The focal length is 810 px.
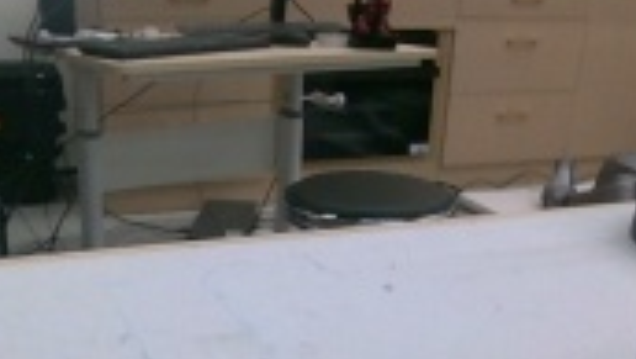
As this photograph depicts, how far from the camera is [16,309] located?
15.15 inches

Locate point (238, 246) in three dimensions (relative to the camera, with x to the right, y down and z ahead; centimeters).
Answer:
(-5.0, 4.2, 49.4)

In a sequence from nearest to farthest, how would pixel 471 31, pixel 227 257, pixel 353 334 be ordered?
pixel 353 334
pixel 227 257
pixel 471 31

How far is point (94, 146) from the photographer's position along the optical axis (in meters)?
1.856

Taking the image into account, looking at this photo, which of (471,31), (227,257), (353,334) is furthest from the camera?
(471,31)

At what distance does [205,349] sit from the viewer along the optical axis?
13.87 inches

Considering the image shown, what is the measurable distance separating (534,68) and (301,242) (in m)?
2.850

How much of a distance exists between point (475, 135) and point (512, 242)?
8.830ft

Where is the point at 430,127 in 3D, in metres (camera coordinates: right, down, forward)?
(0.410, -0.186, 3.123)

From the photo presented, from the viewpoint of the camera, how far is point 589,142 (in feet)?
11.087

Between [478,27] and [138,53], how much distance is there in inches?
70.78

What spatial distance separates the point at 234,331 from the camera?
37.5 cm

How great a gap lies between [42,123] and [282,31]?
3.678 feet

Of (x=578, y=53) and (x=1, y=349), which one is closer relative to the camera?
(x=1, y=349)

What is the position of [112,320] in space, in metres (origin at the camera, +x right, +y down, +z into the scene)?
(-0.100, 0.068, 0.378)

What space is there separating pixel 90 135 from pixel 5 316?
5.034 ft

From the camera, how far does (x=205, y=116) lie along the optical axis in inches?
100.01

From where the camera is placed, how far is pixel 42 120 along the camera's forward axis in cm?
264.2

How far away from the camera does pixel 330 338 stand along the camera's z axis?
0.372m

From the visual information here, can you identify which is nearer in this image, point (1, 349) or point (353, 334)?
point (1, 349)

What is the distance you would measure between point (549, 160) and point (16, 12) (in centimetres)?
212.4

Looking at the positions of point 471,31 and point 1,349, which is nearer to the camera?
point 1,349

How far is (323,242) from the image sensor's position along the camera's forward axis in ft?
1.667
